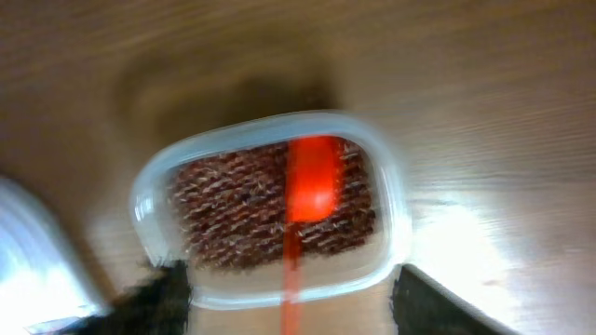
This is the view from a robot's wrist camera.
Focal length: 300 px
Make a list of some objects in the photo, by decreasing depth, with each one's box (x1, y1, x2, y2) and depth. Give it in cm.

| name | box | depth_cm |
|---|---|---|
| brown granular food | [169, 139, 375, 270] | 20.9 |
| clear plastic container | [130, 113, 412, 310] | 19.8 |
| red spoon | [282, 136, 343, 335] | 19.0 |

